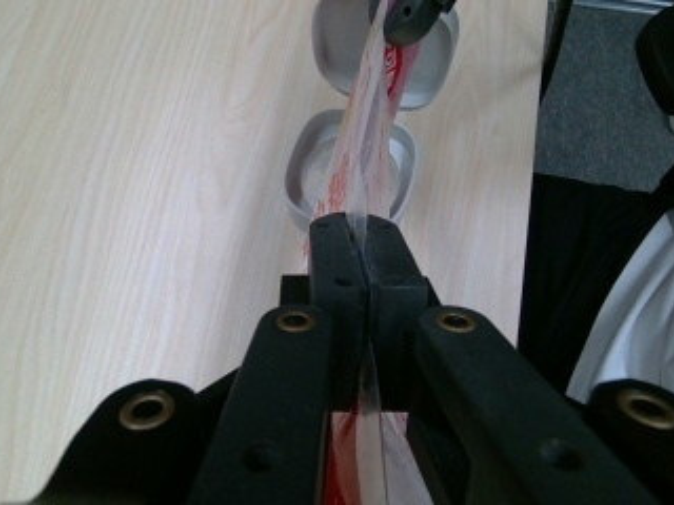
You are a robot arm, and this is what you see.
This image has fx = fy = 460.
As the crow flies, the container at pixel (300, 158) to the lid at pixel (432, 72) is 8.8cm.
The distance between the lens and the lid at pixel (432, 72) is 25.0cm.
In camera coordinates, the container at pixel (300, 158) has a depth of 27.4cm.
The distance between the lens and the surface at (194, 264) is 36.1cm.
Looking through the camera, the surface at (255, 405) is about 5.9cm away.
The surface at (38, 451) lies at roughly 32.5cm from the camera.
